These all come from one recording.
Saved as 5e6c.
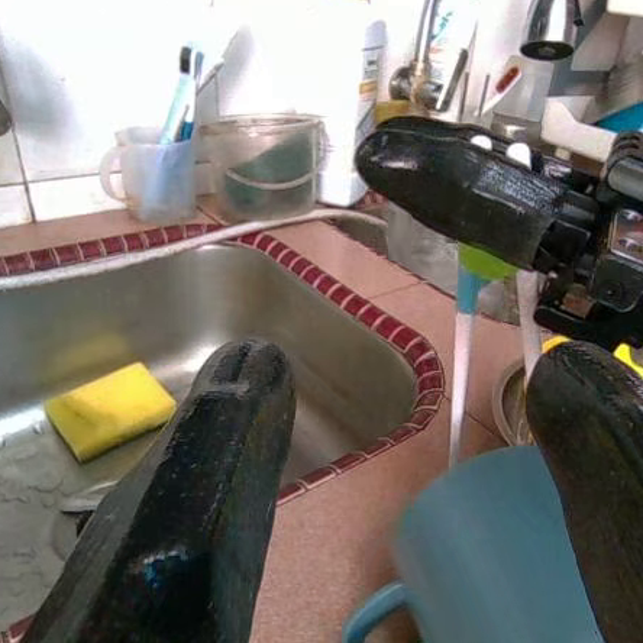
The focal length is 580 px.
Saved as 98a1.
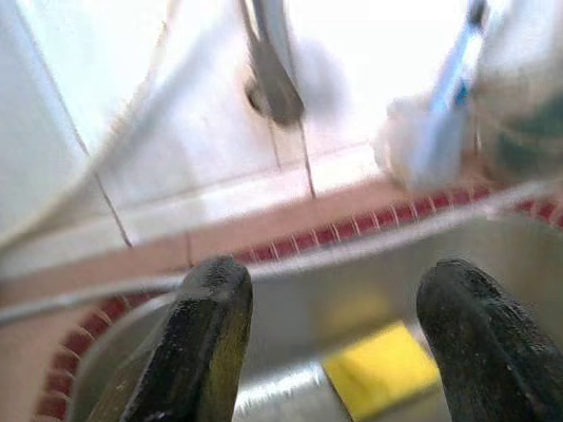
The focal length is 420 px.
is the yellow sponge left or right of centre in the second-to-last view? left
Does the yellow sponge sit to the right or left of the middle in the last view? right
